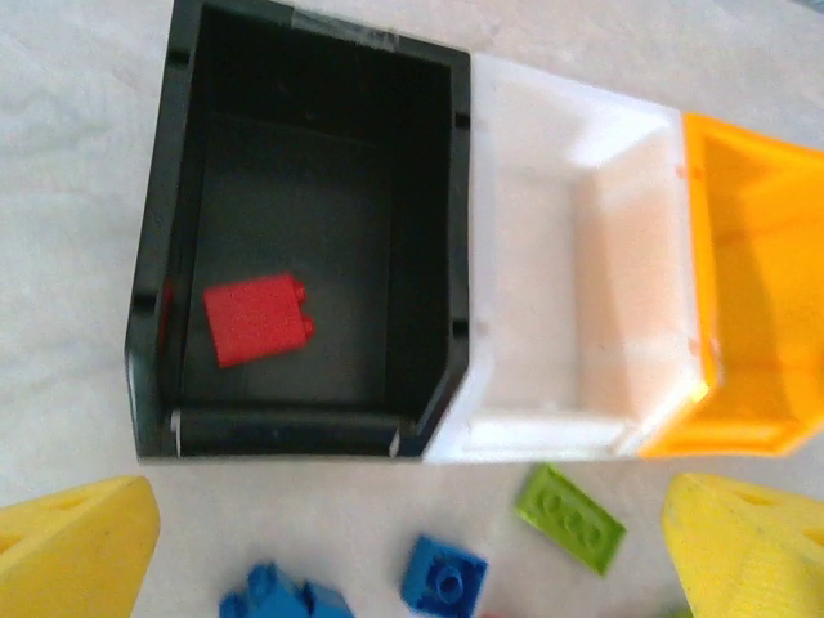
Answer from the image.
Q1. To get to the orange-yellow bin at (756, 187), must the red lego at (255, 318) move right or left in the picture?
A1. right

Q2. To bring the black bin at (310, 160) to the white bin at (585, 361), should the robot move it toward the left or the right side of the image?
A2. right

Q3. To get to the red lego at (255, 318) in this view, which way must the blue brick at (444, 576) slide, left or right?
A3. left

